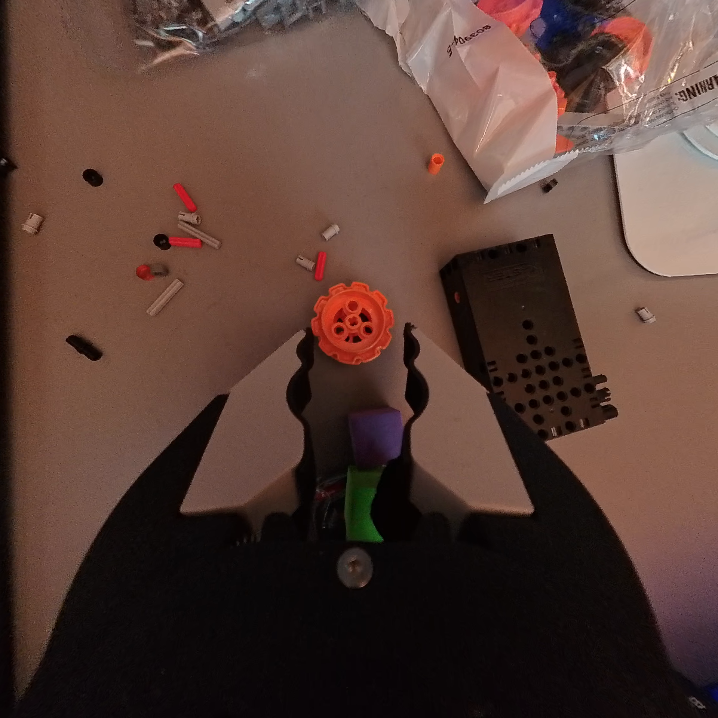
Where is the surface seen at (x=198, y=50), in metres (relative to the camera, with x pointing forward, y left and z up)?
(0.171, 0.091, 0.175)

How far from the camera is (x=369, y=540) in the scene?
0.128m

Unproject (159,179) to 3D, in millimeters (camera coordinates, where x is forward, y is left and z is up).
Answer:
(166, 110, 99)

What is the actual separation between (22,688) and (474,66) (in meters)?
0.379

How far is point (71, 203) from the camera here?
0.525 ft

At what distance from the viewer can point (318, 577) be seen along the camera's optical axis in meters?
0.048

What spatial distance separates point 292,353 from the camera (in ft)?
0.361

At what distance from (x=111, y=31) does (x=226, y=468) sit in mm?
252

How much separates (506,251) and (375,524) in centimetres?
15.0

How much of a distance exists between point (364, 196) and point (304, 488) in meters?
0.165

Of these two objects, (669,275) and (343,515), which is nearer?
(343,515)

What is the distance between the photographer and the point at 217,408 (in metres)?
0.086

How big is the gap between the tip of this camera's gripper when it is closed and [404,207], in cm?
8.5

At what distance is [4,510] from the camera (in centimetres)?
14.6

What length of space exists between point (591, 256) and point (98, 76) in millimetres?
305

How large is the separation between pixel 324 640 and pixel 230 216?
18.7 centimetres

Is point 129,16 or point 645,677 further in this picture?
point 129,16

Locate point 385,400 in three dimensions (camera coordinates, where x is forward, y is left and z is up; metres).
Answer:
(0.172, -0.015, -0.024)

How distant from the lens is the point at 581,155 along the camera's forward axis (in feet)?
0.579

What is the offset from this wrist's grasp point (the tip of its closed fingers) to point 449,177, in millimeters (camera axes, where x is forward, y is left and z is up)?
(31, -55, 96)

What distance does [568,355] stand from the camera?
0.158 meters

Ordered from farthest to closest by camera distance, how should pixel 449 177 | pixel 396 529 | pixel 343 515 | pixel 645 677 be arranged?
pixel 449 177 > pixel 343 515 > pixel 396 529 > pixel 645 677

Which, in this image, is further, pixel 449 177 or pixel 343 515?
pixel 449 177

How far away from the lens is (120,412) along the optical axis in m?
0.156

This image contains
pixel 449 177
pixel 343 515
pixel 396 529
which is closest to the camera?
pixel 396 529

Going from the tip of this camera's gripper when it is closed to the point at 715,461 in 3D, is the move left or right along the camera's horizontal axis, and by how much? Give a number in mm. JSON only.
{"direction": "right", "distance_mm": 223}

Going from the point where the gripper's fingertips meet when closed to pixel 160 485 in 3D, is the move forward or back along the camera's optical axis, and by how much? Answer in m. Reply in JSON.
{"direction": "back", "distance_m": 0.087}
